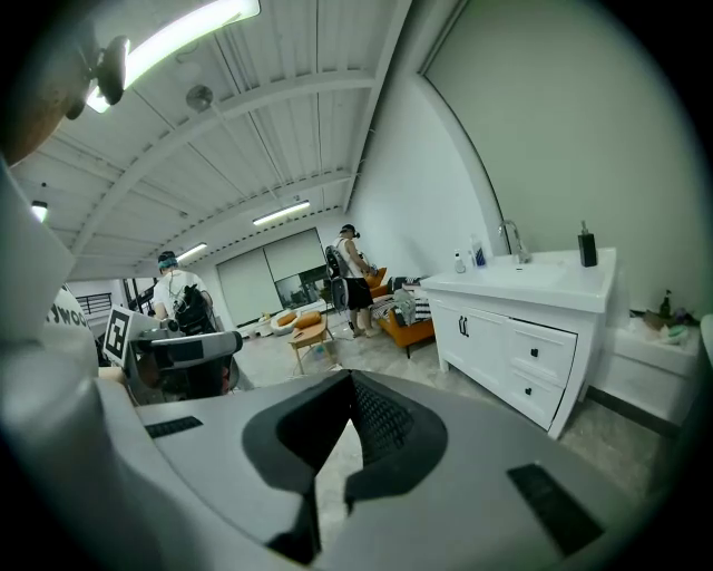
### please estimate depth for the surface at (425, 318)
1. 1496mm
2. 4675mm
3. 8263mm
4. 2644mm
1

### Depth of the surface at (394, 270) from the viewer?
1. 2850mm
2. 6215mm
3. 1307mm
1

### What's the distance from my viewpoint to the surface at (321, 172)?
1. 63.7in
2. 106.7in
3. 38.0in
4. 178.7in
2

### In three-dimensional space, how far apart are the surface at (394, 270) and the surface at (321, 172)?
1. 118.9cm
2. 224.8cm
2

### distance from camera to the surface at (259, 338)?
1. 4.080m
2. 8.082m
1

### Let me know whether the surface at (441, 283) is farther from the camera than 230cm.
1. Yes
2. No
2

